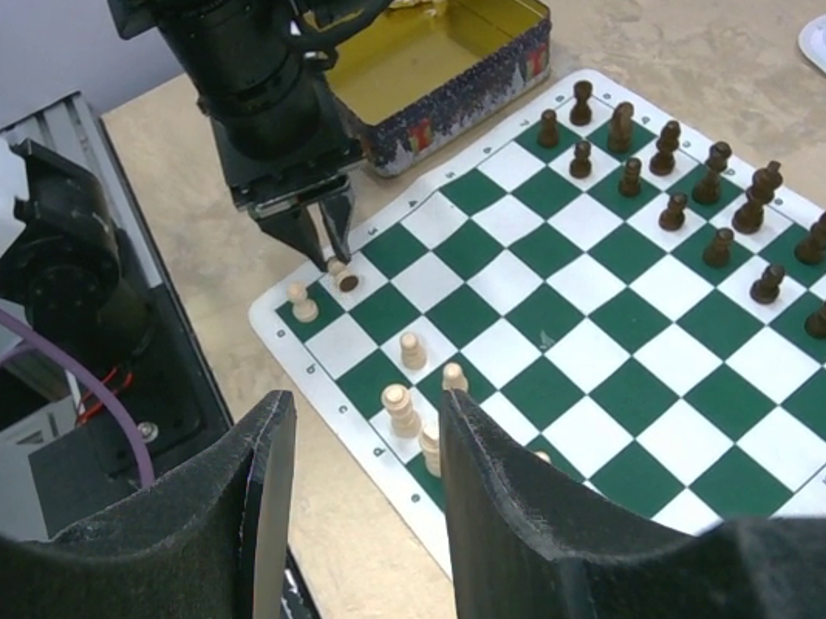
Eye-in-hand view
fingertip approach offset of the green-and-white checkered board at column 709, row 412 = 0.122 meters
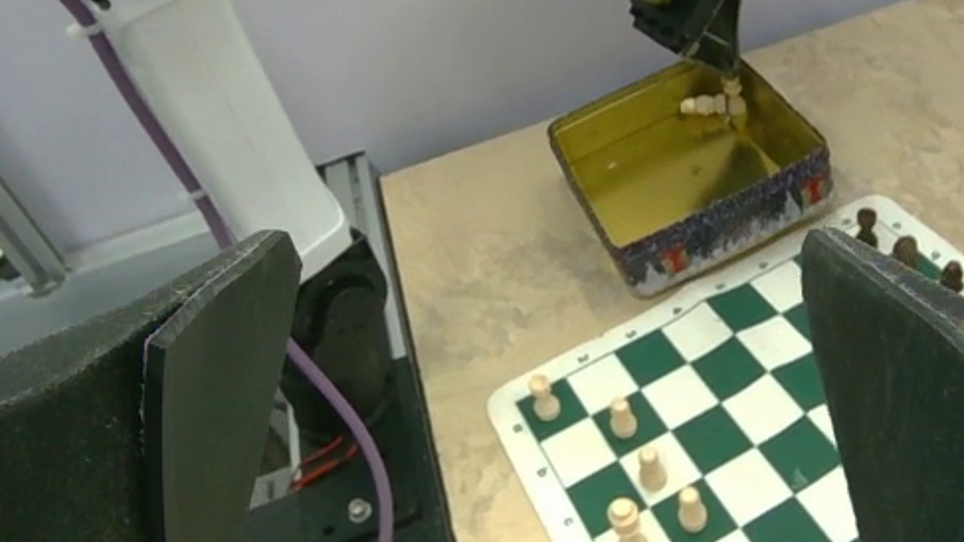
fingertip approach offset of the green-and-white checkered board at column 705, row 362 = 0.166 meters
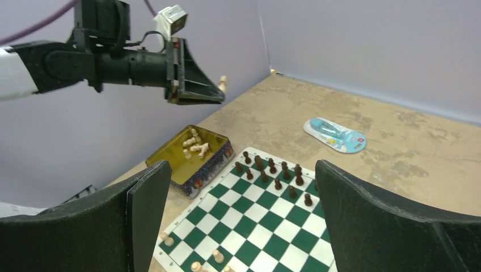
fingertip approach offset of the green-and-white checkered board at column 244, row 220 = 0.099 meters
